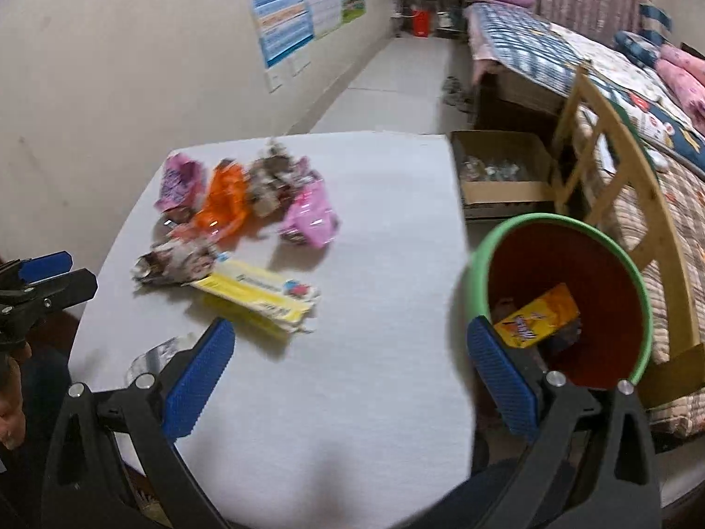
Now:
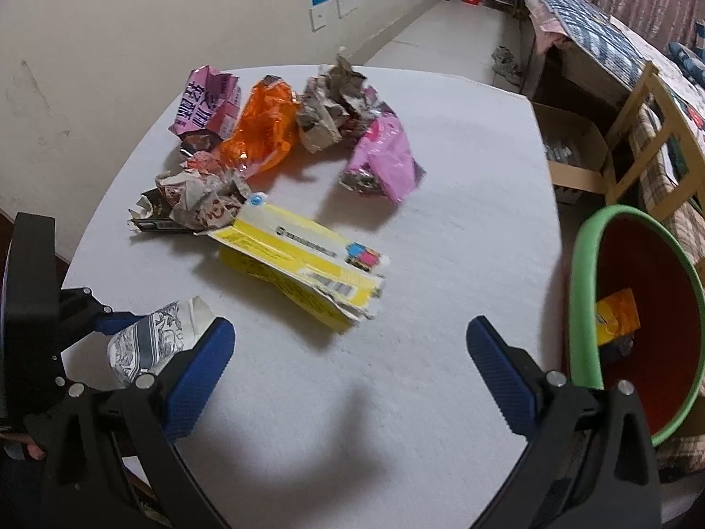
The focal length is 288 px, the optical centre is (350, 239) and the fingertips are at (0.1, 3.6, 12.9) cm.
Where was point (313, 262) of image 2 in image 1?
[264, 296]
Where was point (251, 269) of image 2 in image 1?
[224, 306]
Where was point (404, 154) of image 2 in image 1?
[324, 211]
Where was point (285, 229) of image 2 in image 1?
[244, 276]
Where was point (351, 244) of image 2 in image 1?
[289, 281]
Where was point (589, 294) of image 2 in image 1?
[479, 297]
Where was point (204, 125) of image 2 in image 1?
[181, 201]
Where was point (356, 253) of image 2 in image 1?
[292, 287]
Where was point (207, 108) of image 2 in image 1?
[182, 188]
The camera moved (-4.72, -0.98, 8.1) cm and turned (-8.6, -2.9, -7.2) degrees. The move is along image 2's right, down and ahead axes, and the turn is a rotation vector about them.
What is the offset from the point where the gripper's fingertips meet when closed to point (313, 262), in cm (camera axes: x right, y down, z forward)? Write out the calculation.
In image 1: (264, 296)
Lens distortion: too large to triangulate
Depth by eye ~ 18.8 cm
Right of the camera = (x - centre x) * depth / focal length = (313 - 350) * 18.8 / 288 = -2.4 cm
Down from the camera = (y - centre y) * depth / focal length = (262 - 239) * 18.8 / 288 = 1.5 cm
From the fingertips = (right, down, depth) - fingertips = (-2.4, 1.5, 18.8) - (0.1, 3.6, 12.9) = (-2.5, -2.1, 5.9) cm
Would closing now pinch that exact spot? no
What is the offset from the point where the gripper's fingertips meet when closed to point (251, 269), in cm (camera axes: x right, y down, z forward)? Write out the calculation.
In image 1: (224, 306)
Lens distortion: too large to triangulate
Depth by eye ~ 19.2 cm
Right of the camera ~ -7.0 cm
Down from the camera ~ 2.1 cm
From the fingertips = (right, down, depth) - fingertips = (-7.0, 2.1, 19.2) - (0.1, 3.6, 12.9) = (-7.1, -1.5, 6.3) cm
Would closing now pinch that exact spot? no
